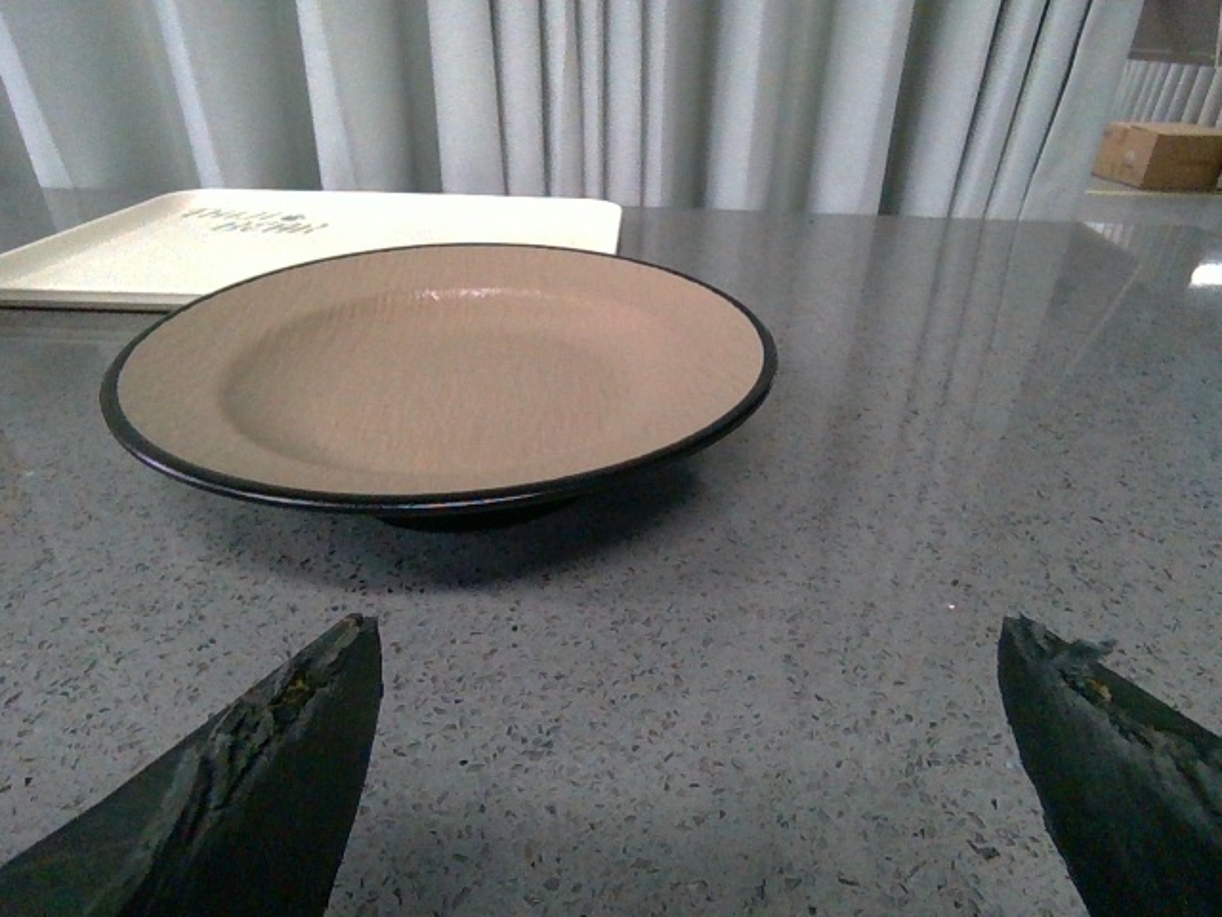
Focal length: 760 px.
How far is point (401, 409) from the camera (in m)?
0.285
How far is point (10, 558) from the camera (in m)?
0.234
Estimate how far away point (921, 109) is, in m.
0.655
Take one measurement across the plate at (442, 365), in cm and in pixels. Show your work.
Actual span ≈ 20.0 cm
Edge pixels: (102, 385), (770, 385)
Span in pixels = 770 - 102 = 668 px
